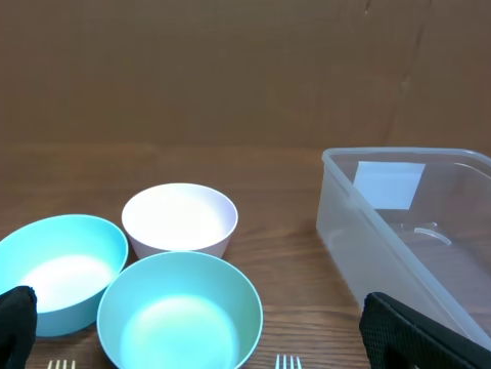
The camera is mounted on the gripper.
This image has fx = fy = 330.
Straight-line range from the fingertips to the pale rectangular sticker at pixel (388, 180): 14.4 in.
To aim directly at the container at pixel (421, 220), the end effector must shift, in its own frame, down.
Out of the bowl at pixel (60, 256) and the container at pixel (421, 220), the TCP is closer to the bowl.
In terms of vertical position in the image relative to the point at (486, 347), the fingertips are further up.
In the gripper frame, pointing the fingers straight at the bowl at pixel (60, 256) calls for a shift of 5.6 in to the left and 5.5 in down.
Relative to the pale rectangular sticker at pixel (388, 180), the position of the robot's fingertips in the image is lower.
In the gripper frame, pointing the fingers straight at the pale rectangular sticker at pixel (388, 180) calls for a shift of 8.6 in to the right and 3.7 in down.
